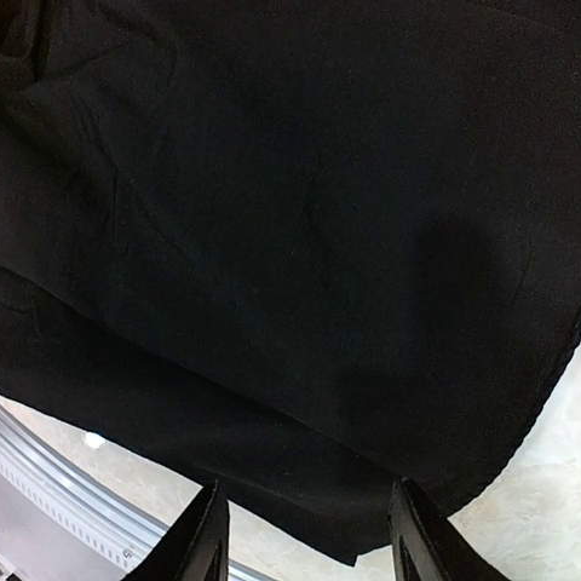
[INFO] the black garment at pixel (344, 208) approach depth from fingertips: 139 millimetres
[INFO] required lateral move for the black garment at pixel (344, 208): right
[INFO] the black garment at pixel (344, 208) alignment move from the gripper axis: 19 millimetres right, then 38 millimetres up
